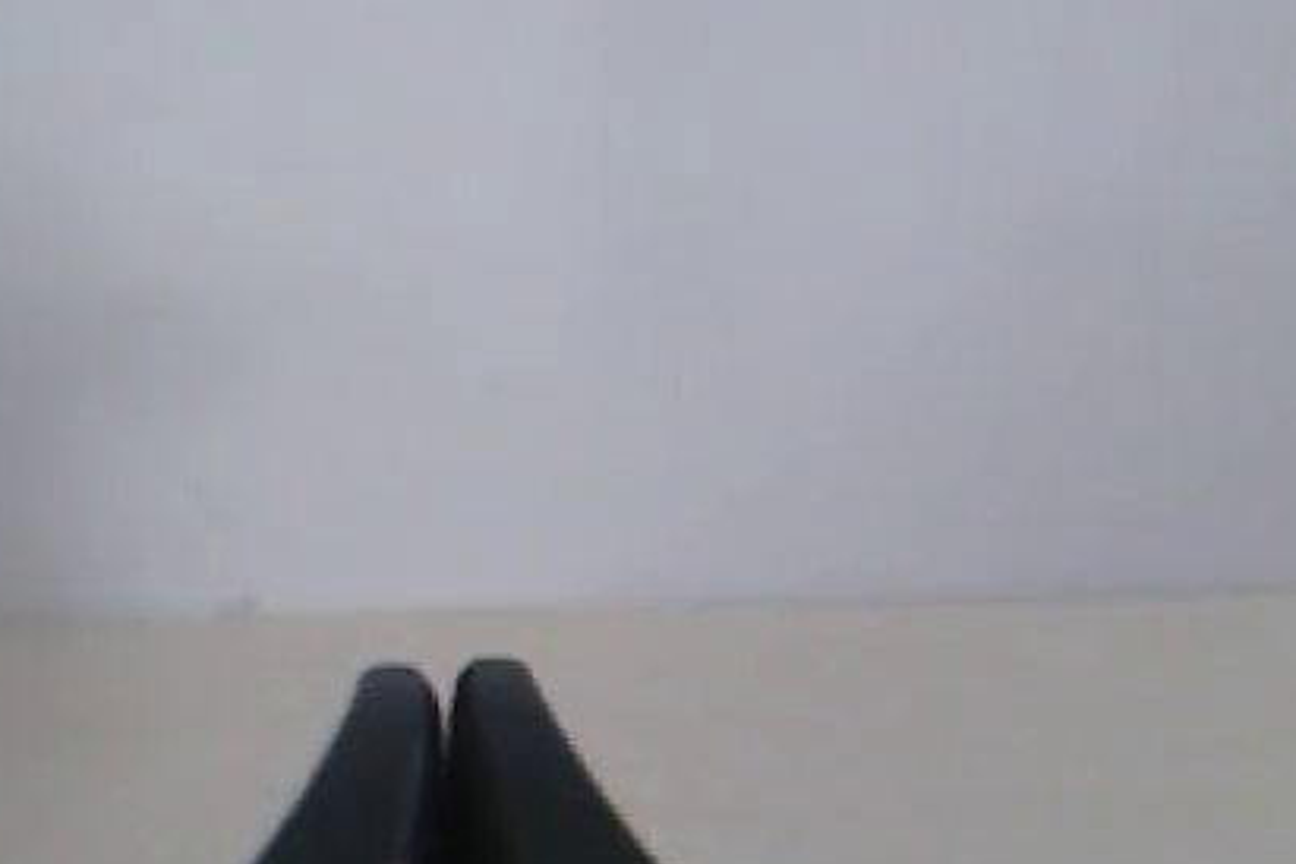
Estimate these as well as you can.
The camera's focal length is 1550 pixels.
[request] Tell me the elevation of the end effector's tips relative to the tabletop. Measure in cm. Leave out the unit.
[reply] 25.9
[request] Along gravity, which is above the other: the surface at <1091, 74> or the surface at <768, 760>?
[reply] surface at <1091, 74>
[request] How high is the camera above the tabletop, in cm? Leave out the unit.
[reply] 32.4
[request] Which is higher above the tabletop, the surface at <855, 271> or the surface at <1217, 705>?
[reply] surface at <855, 271>
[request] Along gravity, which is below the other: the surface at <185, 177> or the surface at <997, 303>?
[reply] surface at <997, 303>
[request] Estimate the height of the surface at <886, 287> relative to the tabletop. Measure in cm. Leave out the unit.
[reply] 14.5
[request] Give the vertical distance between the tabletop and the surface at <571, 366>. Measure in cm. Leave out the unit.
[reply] 11.8
